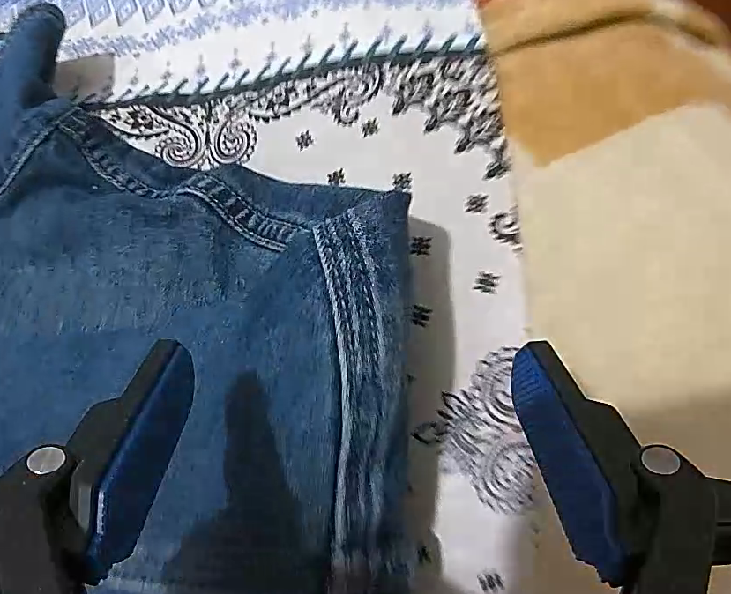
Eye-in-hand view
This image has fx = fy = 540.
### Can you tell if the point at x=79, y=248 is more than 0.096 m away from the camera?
Yes.

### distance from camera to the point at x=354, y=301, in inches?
5.3 in.

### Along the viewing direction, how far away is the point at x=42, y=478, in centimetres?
6.8 cm.

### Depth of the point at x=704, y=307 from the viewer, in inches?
5.6 in.

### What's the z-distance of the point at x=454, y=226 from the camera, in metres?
0.165 m.

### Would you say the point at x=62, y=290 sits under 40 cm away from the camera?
Yes.

